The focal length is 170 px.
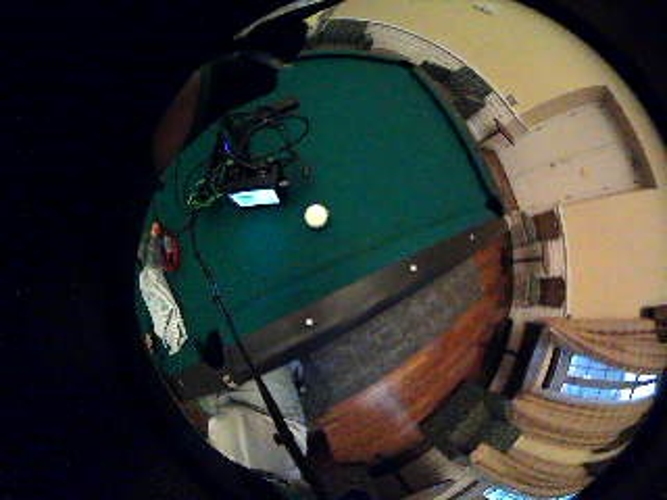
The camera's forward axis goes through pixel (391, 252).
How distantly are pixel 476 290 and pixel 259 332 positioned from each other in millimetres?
1933

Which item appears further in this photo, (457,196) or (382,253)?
(457,196)

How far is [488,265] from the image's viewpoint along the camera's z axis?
6.247ft

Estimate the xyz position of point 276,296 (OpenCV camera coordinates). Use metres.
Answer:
(-0.238, 0.092, 0.293)

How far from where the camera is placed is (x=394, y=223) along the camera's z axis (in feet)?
1.551

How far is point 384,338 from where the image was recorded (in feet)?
4.015

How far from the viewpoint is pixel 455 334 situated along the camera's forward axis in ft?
4.948

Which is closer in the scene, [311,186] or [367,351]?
[311,186]

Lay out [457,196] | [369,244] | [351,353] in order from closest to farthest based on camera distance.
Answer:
[369,244]
[457,196]
[351,353]

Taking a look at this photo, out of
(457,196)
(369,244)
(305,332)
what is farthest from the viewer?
(457,196)

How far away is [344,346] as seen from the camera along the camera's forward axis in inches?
42.98

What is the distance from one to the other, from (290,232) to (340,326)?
241 millimetres

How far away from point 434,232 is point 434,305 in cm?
114.0

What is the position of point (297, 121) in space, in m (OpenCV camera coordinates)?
(-0.294, -0.407, 0.374)

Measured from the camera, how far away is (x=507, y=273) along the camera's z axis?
85.04 inches

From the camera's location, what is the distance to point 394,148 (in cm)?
51.6

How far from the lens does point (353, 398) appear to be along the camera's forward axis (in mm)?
1012

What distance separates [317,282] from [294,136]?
1.387ft

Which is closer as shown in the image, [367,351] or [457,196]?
[457,196]

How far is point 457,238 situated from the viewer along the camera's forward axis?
535 mm

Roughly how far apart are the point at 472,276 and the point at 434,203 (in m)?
1.461

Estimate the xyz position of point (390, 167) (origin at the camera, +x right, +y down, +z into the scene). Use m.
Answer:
(-0.002, -0.265, 0.495)

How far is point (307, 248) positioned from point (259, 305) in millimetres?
168
